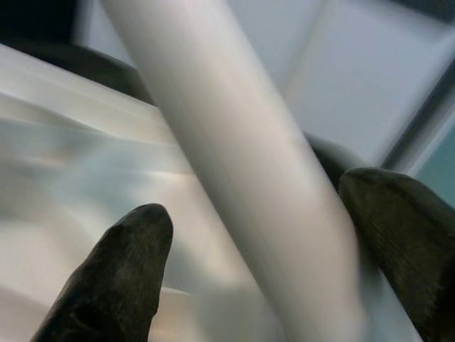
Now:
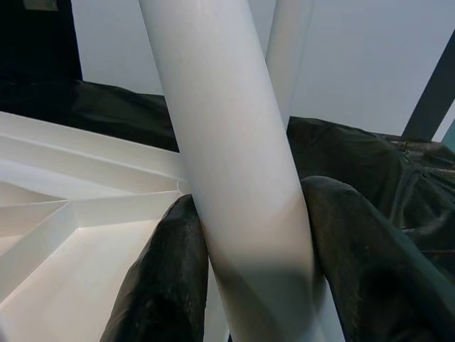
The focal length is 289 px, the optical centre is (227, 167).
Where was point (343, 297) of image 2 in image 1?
on the gripper
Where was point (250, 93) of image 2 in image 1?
moved
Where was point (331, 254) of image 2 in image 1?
on the gripper
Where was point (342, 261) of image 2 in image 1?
on the gripper
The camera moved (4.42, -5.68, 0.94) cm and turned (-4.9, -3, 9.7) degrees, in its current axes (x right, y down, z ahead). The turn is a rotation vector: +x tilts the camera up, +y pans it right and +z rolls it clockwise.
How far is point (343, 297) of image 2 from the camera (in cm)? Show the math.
Match in image 1: it moves with the camera, so can't triangulate
Depth ≈ 6.2 cm
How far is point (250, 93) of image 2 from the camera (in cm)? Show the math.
Match in image 1: it moved, so can't triangulate
Depth ≈ 7.4 cm
